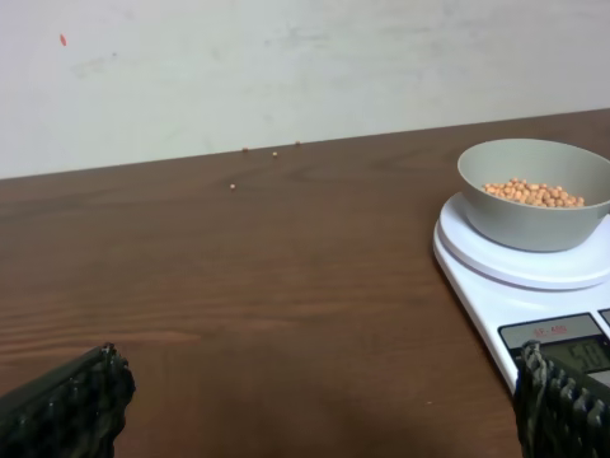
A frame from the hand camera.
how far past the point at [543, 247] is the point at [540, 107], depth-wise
332 mm
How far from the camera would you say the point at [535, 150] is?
349 mm
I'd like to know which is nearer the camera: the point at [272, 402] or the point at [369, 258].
the point at [272, 402]
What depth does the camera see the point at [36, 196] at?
537 mm
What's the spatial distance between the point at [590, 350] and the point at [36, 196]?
605 mm
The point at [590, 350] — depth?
247 mm
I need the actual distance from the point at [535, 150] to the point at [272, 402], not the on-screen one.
297 mm
